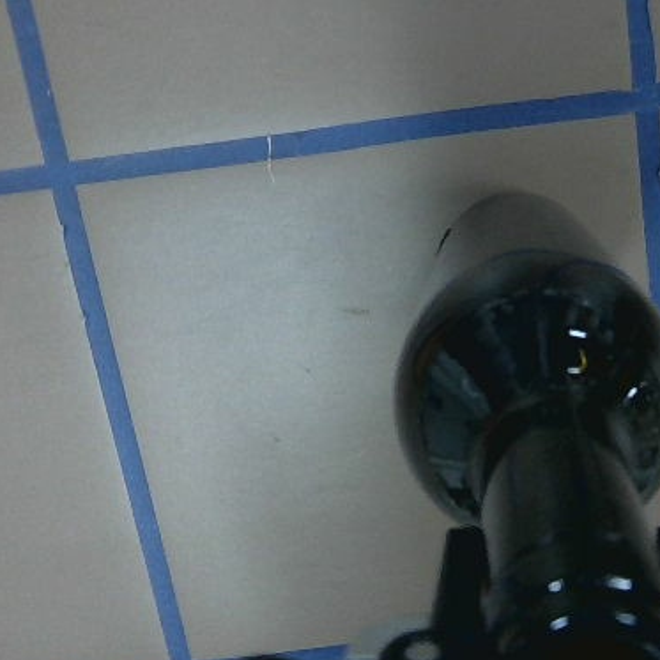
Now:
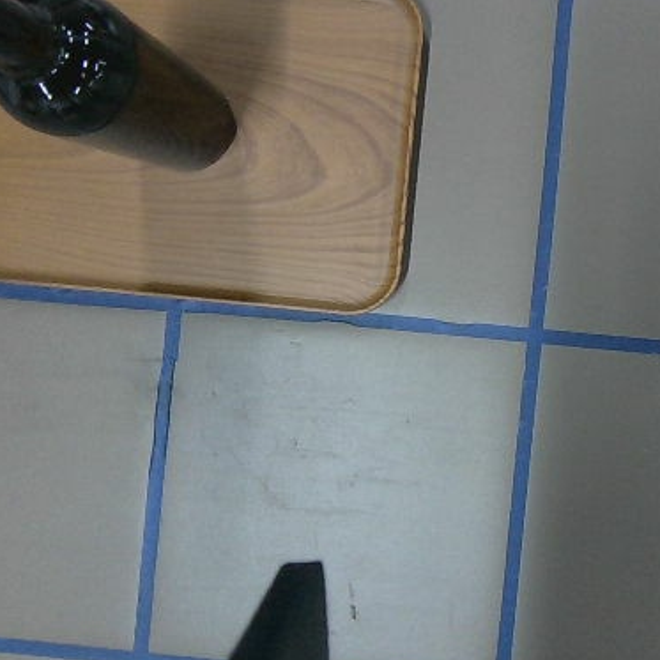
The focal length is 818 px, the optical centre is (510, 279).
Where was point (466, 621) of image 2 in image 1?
[108, 596]
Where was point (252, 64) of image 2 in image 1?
out of view
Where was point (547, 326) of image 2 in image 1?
[75, 157]
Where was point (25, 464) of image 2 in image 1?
out of view
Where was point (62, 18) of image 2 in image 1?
out of view
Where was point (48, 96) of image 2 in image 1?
out of view
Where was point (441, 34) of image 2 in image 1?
out of view
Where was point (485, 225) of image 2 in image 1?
out of view
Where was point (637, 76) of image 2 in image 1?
out of view
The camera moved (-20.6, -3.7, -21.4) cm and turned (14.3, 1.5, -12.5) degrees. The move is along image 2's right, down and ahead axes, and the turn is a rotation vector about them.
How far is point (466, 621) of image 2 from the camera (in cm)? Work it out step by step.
In image 1: (108, 596)
Lens distortion: small
Without the rotation = (108, 596) rotated by (-14.3, -1.5, 12.5) degrees = (-65, 749)
Parallax in x = -65 − 466 = -531 px
Pixels from centre = -65 − 510 = -575 px
Depth = (focal length × move right − pixels from centre × move ahead) ÷ parallax = (818 × (-20.6) − (-575) × (-21.4)) ÷ (-531) = (-16850.8 − 12305) ÷ (-531) = -29155.8 ÷ (-531) = 54.9 cm
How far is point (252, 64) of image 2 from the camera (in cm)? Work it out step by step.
In image 1: out of view, so can't triangulate
Estimated depth ≈ 55.1 cm
